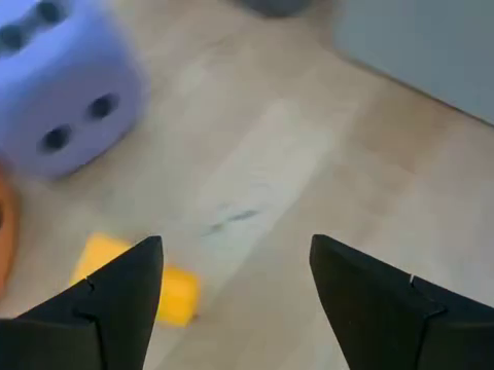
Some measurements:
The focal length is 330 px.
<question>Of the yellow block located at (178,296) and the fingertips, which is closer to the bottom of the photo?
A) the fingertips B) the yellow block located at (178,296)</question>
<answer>B</answer>
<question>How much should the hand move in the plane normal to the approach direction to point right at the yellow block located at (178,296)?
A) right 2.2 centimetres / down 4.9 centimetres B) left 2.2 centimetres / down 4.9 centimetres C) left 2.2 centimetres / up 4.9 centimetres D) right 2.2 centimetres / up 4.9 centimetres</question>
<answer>B</answer>
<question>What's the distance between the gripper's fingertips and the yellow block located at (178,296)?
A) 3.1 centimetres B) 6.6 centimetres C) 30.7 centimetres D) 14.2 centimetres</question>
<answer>B</answer>
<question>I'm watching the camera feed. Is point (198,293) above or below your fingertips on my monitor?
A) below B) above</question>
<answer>A</answer>
